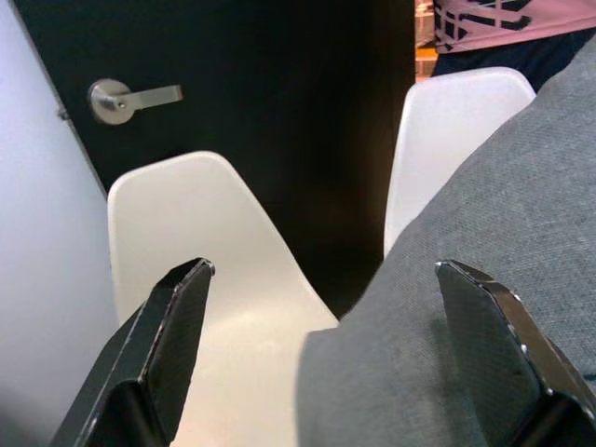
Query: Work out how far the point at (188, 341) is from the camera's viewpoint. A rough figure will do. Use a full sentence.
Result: The z-distance from the camera to the point at (188, 341) is 9 centimeters.
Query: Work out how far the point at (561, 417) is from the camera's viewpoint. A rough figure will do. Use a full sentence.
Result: The z-distance from the camera to the point at (561, 417) is 6 centimeters.
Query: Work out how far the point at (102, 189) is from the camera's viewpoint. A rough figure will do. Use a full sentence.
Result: The z-distance from the camera to the point at (102, 189) is 60 centimeters.
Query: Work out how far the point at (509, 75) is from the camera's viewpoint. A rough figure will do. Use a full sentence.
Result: The z-distance from the camera to the point at (509, 75) is 76 centimeters.
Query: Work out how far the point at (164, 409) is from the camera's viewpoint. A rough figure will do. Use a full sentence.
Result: The z-distance from the camera to the point at (164, 409) is 8 centimeters.
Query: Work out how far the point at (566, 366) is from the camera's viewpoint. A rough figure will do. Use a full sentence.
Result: The z-distance from the camera to the point at (566, 366) is 7 centimeters.
